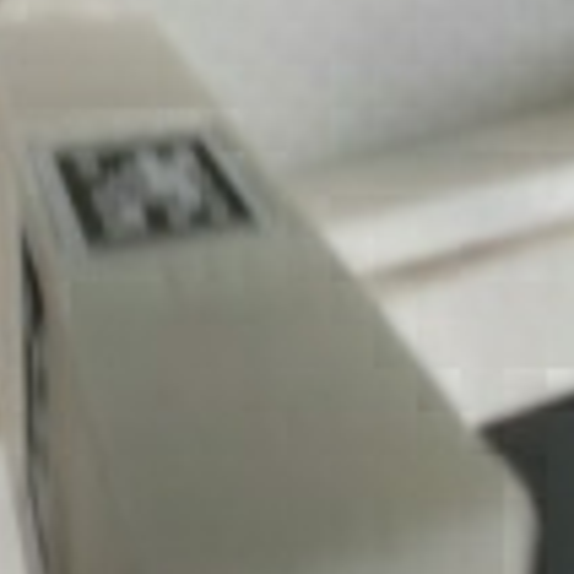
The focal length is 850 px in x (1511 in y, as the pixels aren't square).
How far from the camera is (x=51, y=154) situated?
0.356 feet

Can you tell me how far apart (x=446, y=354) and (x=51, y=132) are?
10.1 centimetres

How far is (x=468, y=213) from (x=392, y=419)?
120 mm

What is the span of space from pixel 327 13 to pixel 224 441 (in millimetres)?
135

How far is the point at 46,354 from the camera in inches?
3.54

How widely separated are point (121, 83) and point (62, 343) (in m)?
0.053

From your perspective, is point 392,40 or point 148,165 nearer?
point 148,165

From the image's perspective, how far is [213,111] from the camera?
4.79 inches

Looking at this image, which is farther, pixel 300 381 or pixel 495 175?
pixel 495 175

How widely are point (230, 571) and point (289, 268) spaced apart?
33mm

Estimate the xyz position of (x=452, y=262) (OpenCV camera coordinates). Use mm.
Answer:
(35, -3, 184)

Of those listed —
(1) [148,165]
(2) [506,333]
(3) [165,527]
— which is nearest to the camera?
(3) [165,527]

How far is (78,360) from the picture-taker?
0.247ft

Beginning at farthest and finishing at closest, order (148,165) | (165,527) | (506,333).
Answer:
(506,333) → (148,165) → (165,527)

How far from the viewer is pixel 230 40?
190 mm

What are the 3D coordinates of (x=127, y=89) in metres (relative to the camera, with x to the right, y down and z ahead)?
(-0.024, -0.017, 0.127)

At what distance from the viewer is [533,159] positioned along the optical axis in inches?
7.54

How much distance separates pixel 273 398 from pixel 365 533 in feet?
0.046

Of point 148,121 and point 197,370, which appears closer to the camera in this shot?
point 197,370

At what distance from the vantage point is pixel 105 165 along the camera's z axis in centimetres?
10.6

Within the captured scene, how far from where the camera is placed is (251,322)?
0.080 metres

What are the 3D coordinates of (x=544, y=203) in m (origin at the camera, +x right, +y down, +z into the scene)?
(0.055, -0.010, 0.186)

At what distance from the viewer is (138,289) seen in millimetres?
84
